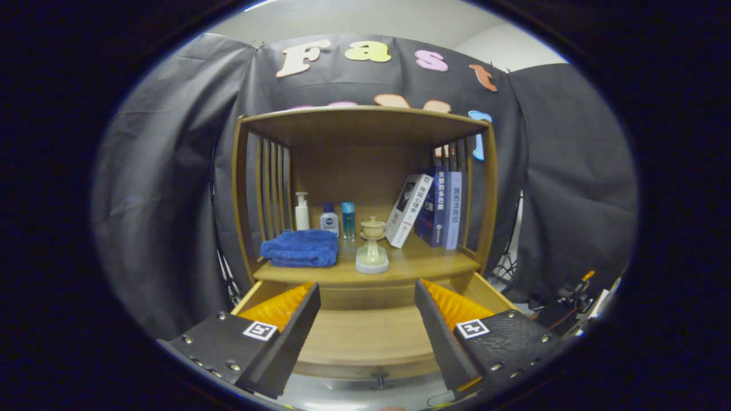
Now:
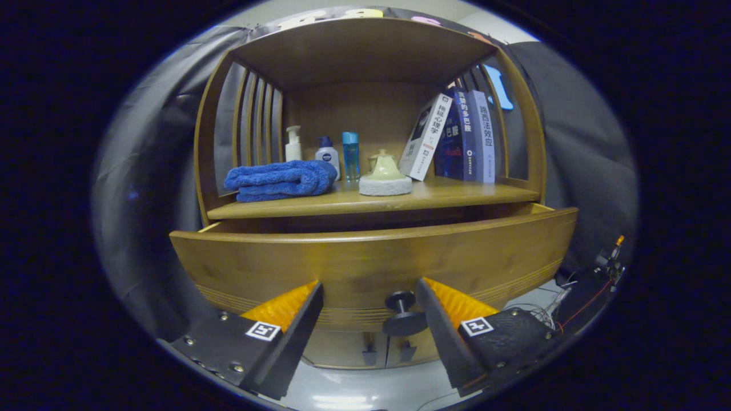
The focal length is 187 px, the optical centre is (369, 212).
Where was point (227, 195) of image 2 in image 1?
[262, 259]
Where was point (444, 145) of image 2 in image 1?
[422, 215]
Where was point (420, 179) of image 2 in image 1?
[399, 247]
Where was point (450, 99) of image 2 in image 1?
[431, 179]
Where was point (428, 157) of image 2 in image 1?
[406, 231]
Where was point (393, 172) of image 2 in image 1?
[377, 258]
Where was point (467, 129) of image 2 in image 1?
[440, 207]
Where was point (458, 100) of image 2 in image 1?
[438, 180]
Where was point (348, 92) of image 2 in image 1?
[348, 156]
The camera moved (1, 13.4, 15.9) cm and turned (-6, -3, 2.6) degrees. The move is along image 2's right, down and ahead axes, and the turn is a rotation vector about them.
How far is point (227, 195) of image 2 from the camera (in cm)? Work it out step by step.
In image 1: (262, 259)
Lens distortion: too large to triangulate
Estimated depth ~ 24.8 cm
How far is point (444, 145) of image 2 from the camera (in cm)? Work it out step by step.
In image 1: (422, 215)
Lens distortion: too large to triangulate
Estimated depth ~ 44.4 cm
